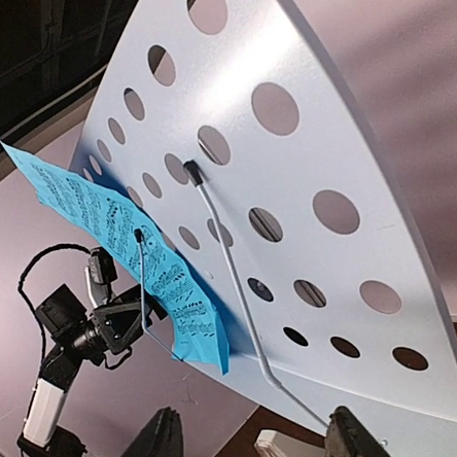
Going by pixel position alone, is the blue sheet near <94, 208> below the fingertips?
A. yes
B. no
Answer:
B.
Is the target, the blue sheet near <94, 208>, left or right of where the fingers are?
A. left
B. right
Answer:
A.
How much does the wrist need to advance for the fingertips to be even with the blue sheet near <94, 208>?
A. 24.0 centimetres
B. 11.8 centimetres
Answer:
A.
